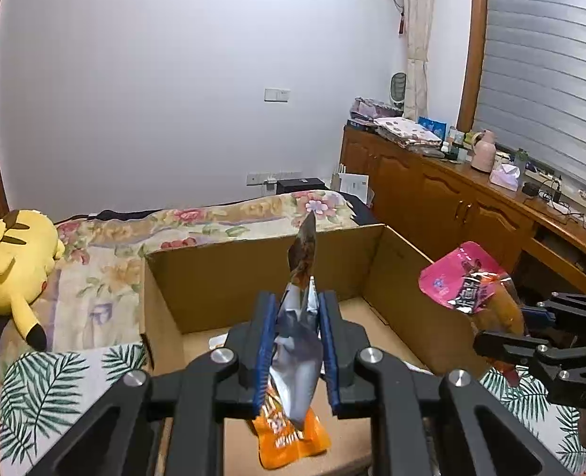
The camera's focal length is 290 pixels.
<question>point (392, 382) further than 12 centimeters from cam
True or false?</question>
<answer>false</answer>
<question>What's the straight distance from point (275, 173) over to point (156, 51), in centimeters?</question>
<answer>Around 120.5 centimeters.</answer>
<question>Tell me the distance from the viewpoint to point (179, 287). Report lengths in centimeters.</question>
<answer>It's roughly 29.8 centimeters from the lens.</answer>
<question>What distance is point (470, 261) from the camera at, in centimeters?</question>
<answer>Roughly 19.4 centimeters from the viewpoint.</answer>
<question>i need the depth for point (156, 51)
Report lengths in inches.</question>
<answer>Somewhere near 50.8 inches.</answer>
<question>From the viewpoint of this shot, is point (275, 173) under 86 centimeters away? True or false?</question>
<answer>false</answer>
